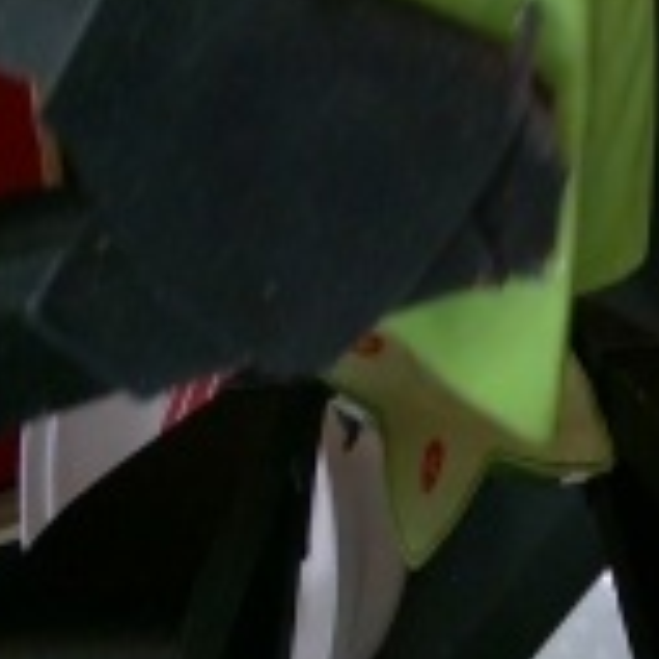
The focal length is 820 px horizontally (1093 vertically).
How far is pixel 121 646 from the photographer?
7.5 cm

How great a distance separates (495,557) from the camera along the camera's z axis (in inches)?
9.62

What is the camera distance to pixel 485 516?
0.24 metres

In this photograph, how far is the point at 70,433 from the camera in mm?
264

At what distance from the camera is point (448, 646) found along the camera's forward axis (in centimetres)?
25.6
